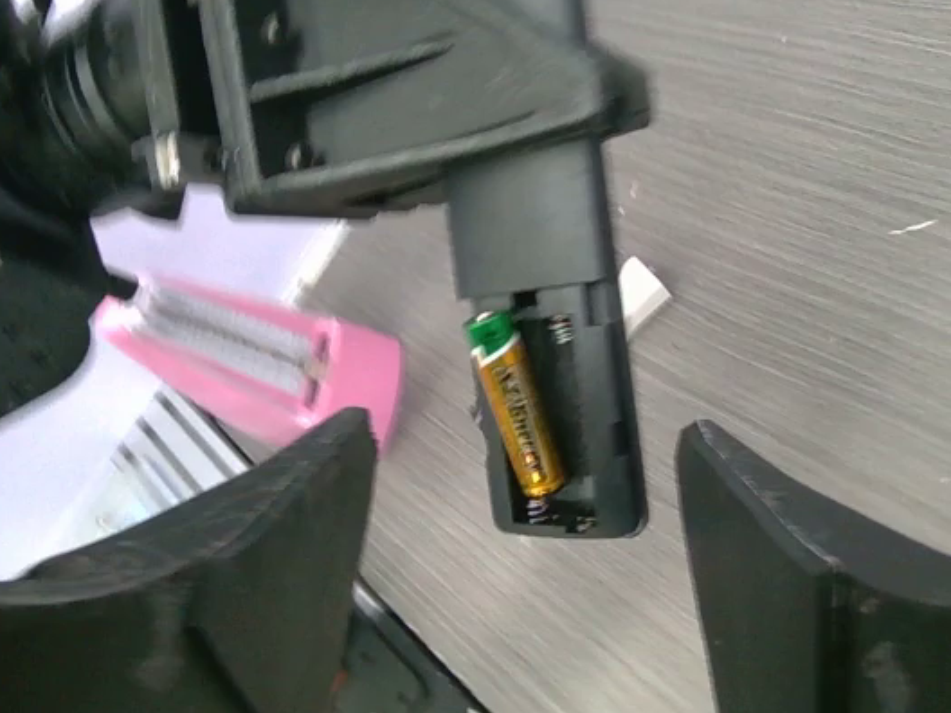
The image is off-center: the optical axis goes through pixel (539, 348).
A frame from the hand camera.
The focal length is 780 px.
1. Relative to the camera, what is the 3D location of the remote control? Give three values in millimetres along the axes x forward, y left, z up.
[164, -2, 27]
